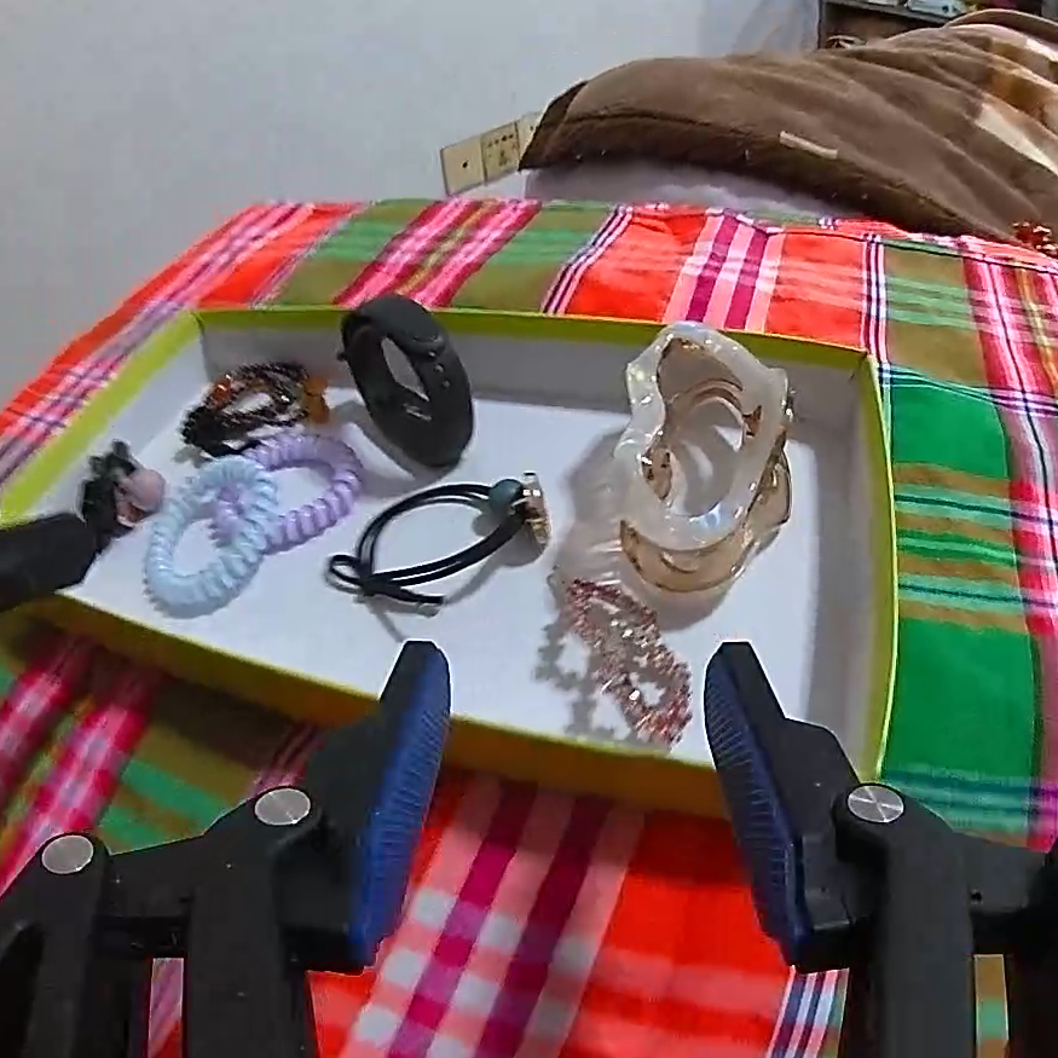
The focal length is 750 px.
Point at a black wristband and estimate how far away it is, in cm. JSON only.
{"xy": [432, 422], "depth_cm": 23.2}
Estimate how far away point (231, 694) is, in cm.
18.1
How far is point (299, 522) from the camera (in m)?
0.23
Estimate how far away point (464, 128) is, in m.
1.16
